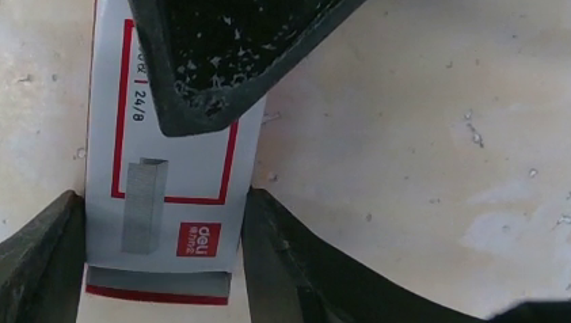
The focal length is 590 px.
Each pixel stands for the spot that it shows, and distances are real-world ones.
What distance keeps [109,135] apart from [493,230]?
107 mm

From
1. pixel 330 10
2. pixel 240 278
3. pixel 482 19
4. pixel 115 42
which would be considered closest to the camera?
pixel 330 10

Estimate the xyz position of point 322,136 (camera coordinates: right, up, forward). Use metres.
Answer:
(0.008, 0.006, 0.149)

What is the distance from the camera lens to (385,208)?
0.532ft

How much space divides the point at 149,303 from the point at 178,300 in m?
0.016

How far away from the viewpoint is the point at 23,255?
9.1cm

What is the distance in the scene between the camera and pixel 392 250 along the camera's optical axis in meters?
0.169

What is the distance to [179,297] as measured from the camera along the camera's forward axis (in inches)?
5.94

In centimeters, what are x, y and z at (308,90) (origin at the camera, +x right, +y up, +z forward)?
(0.5, 1.7, 14.3)

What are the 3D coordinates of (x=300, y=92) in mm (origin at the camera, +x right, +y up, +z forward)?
(3, 17, 143)

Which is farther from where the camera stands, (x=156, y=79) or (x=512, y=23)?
(x=512, y=23)

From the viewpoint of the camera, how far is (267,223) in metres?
0.118

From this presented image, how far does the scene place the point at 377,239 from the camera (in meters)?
0.166

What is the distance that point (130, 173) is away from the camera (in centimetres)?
13.1

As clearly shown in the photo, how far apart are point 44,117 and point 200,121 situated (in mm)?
53

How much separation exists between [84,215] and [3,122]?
30 millimetres

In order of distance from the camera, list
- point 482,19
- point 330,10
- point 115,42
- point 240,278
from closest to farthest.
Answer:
point 330,10 < point 115,42 < point 482,19 < point 240,278

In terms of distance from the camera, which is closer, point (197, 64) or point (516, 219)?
point (197, 64)

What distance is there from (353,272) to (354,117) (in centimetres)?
5.9

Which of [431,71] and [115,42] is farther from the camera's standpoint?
[431,71]

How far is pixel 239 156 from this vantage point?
135mm

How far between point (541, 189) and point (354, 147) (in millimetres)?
53

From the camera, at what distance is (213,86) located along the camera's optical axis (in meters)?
0.095
